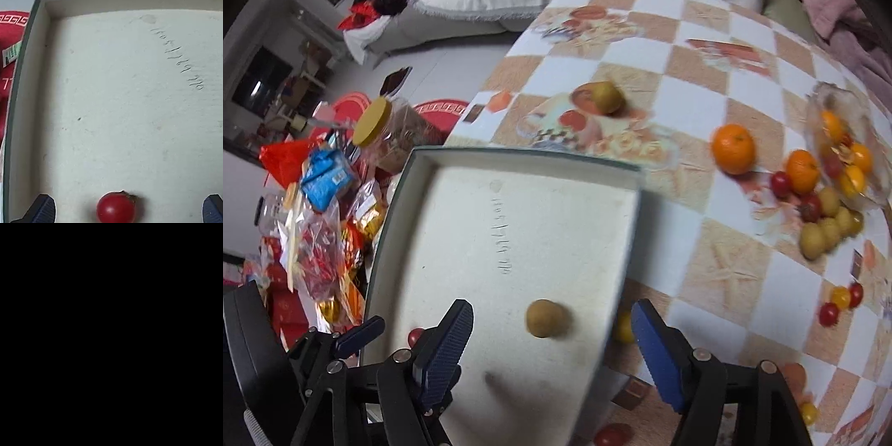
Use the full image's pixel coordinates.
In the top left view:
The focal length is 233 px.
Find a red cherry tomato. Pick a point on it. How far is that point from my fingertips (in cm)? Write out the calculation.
Where the fingertips would meet: at (128, 195), depth: about 13.1 cm
Red cherry tomato: at (116, 211), depth: about 12.3 cm
Ahead = object depth - fingertip depth = 12.3 - 13.1 = -0.8 cm
Right of the fingertips: about -0.6 cm
Down from the fingertips: about 0.7 cm
Total distance = sqrt(ahead^2 + right^2 + down^2) = sqrt((-0.8)^2 + (-0.6)^2 + 0.7^2) = 1.2 cm
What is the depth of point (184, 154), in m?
0.149
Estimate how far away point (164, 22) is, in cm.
17.6
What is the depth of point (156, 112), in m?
0.157
